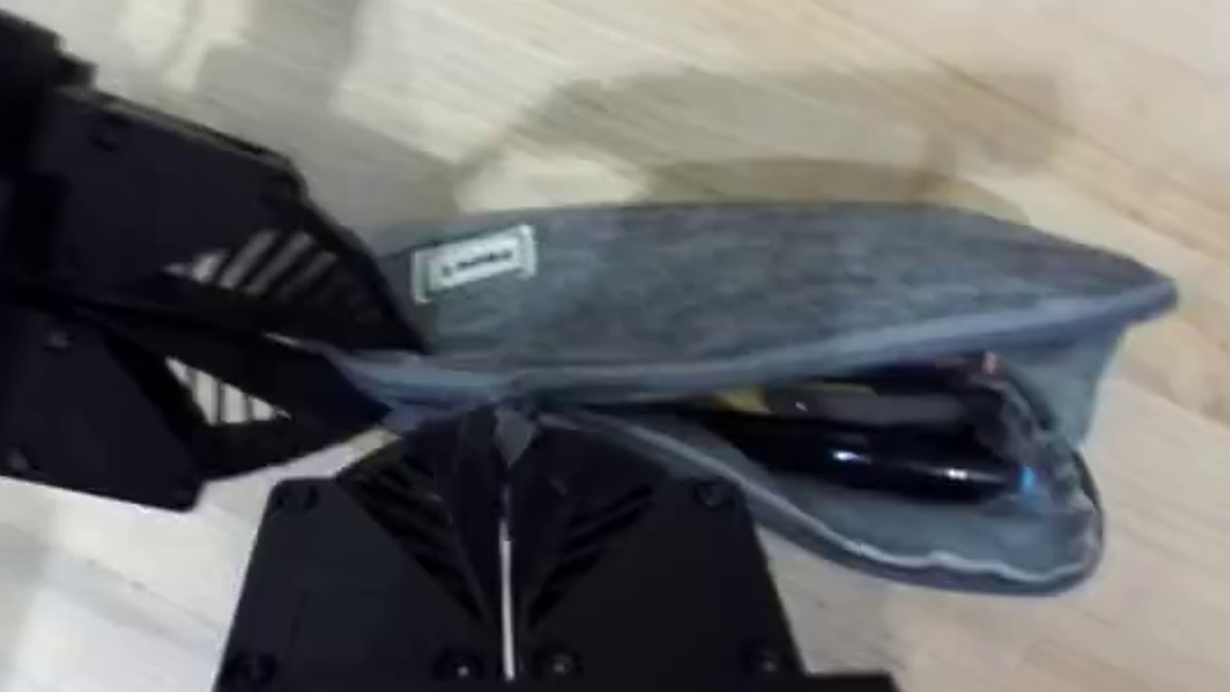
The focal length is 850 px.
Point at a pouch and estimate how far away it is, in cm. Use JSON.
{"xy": [595, 312], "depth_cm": 21.9}
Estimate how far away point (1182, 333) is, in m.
0.274
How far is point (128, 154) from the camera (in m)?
0.173
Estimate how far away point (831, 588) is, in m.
0.307
